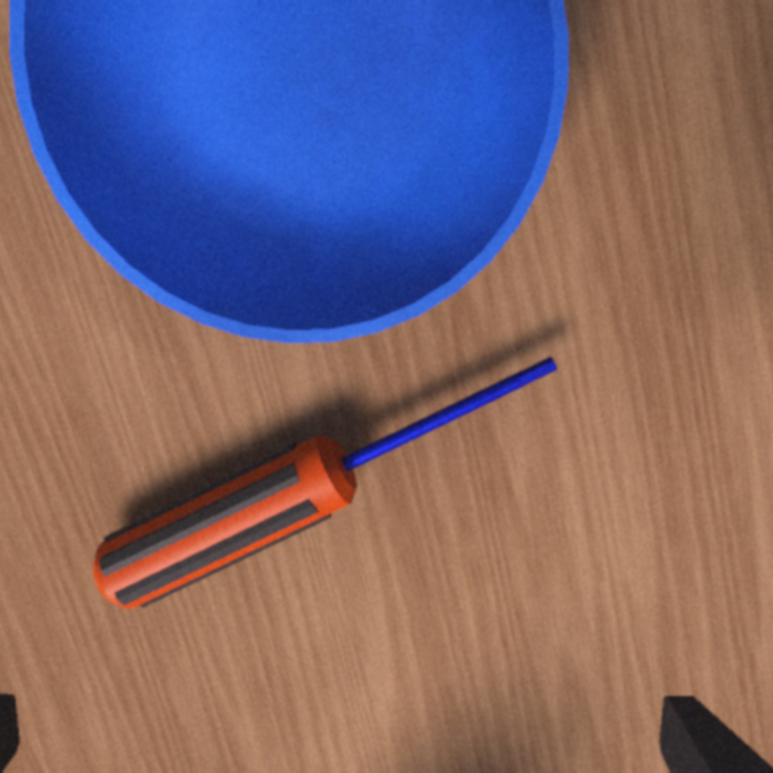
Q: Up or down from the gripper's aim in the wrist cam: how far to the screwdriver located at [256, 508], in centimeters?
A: Up by 0.8 centimetres.
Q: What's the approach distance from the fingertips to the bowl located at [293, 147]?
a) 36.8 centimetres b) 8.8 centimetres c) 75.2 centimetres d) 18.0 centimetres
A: b
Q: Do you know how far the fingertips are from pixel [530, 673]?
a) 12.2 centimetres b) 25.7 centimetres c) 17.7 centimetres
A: a
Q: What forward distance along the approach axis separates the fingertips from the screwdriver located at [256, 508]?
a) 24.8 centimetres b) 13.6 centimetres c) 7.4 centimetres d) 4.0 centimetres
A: c
